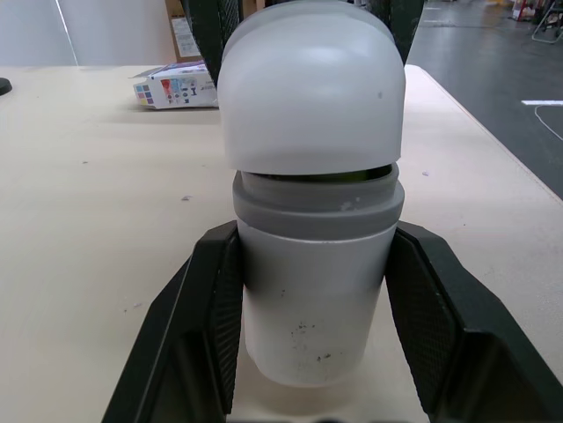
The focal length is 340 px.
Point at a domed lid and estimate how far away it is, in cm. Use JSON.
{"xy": [311, 87], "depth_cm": 6.6}
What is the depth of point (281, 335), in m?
0.090
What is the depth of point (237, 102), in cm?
7.1
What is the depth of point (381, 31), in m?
0.074
